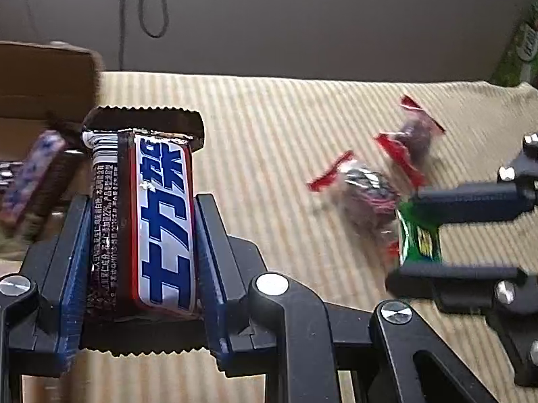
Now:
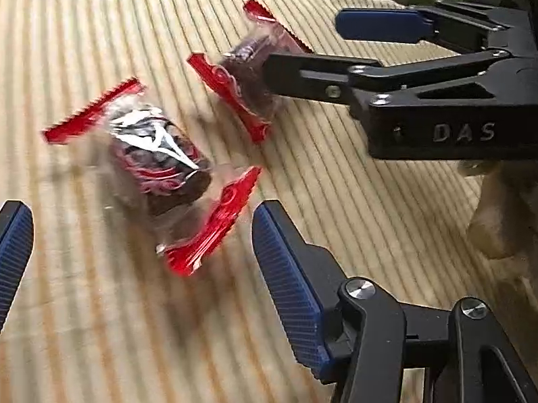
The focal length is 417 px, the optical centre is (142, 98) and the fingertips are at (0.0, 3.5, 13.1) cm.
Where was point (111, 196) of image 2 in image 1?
[349, 221]
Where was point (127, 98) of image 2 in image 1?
[349, 162]
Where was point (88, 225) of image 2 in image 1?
[338, 238]
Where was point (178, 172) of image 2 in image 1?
[393, 200]
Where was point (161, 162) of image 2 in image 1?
[384, 195]
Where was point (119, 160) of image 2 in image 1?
[358, 197]
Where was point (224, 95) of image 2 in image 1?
[397, 160]
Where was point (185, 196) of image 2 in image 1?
[395, 215]
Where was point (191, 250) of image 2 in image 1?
[397, 248]
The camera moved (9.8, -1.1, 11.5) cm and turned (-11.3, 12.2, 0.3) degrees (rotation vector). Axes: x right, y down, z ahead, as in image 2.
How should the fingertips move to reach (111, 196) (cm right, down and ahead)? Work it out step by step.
Match in image 1: (349, 221)
Lens distortion: too large to triangulate
Depth ≈ 17.5 cm
Right of the camera = (x − centre x) × depth / focal length = (111 − 142) × 17.5 / 417 = -1.3 cm
Down from the camera = (y − centre y) × depth / focal length = (196 − 98) × 17.5 / 417 = 4.1 cm
Offset = (right, down, depth) − fingertips = (-1.3, 4.1, 17.5) − (0.0, 3.5, 13.1) = (-1.3, 0.6, 4.4) cm
If I closed now, would that point be between the fingertips? no
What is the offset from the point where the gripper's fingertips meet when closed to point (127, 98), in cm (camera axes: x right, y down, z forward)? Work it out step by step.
Match in image 1: (349, 162)
Lens distortion: too large to triangulate
Depth ≈ 19.1 cm
Right of the camera = (x − centre x) × depth / focal length = (127 − 142) × 19.1 / 417 = -0.7 cm
Down from the camera = (y − centre y) × depth / focal length = (98 − 98) × 19.1 / 417 = 0.0 cm
Offset = (right, down, depth) − fingertips = (-0.7, 0.0, 19.1) − (0.0, 3.5, 13.1) = (-0.7, -3.5, 6.0) cm
If I closed now, would that point be between the fingertips? no
